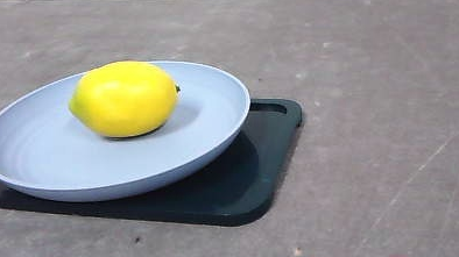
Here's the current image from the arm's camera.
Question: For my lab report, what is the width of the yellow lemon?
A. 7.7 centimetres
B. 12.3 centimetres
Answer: A. 7.7 centimetres

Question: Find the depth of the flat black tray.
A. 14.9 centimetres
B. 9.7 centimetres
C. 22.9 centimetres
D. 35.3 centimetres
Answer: D. 35.3 centimetres

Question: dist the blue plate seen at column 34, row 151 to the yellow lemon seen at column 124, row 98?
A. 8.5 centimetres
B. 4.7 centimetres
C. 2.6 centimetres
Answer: A. 8.5 centimetres

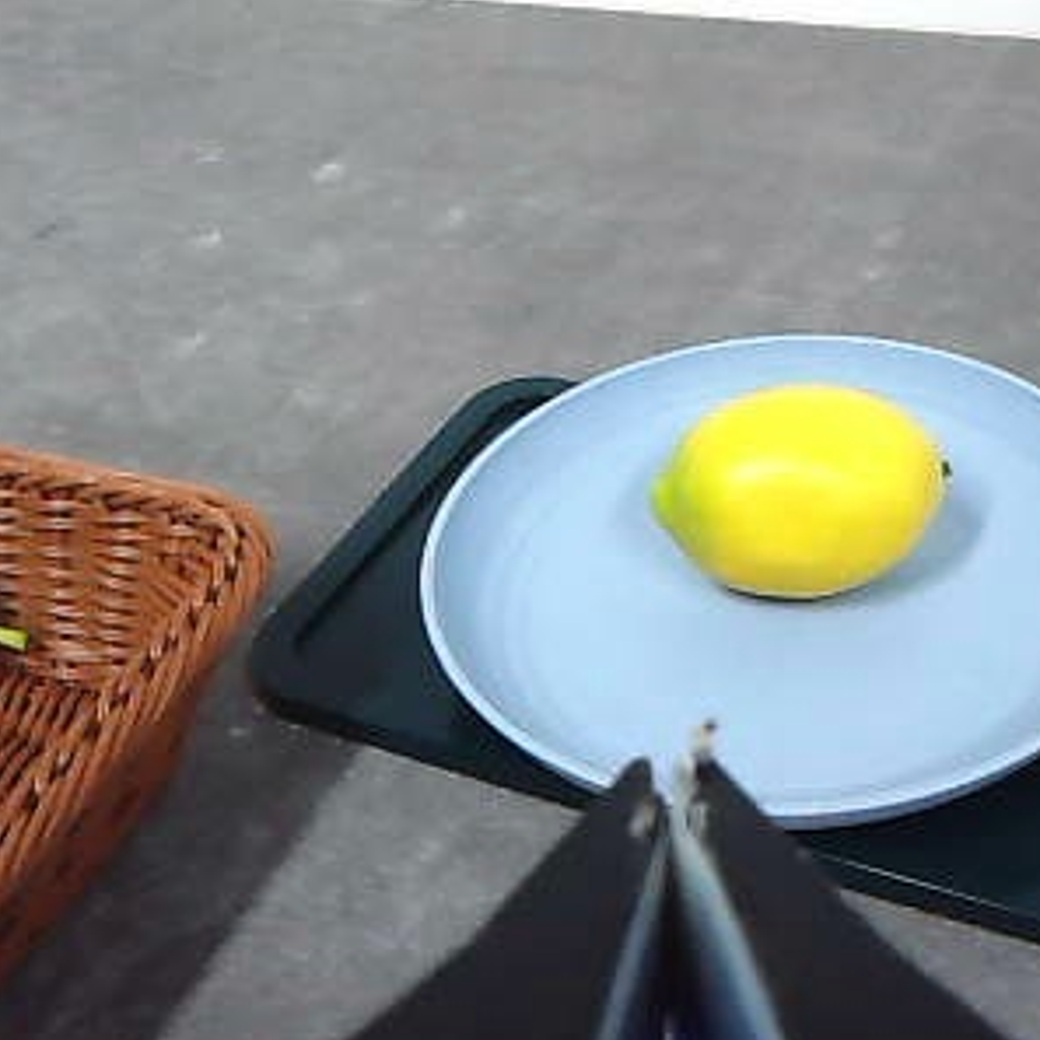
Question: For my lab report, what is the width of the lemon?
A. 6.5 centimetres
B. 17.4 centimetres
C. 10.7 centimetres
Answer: A. 6.5 centimetres

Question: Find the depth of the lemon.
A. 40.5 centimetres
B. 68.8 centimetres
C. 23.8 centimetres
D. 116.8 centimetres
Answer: A. 40.5 centimetres

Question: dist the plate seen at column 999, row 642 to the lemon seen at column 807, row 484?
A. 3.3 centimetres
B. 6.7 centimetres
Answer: B. 6.7 centimetres

